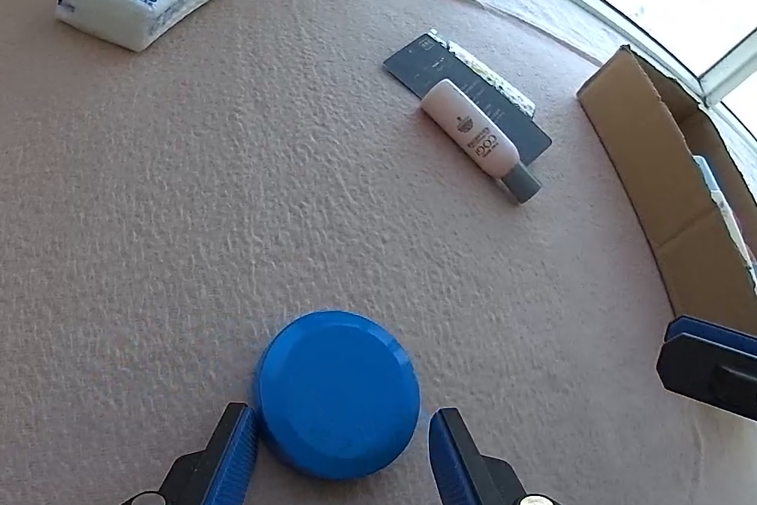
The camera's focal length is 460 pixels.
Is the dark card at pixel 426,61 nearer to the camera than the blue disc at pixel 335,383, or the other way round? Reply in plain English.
The blue disc sits closer.
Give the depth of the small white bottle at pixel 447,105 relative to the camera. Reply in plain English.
It's about 20.5 centimetres away.
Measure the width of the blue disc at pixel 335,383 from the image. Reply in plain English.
It's about 4.4 centimetres across.
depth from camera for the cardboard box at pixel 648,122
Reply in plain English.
25.9 centimetres or so.
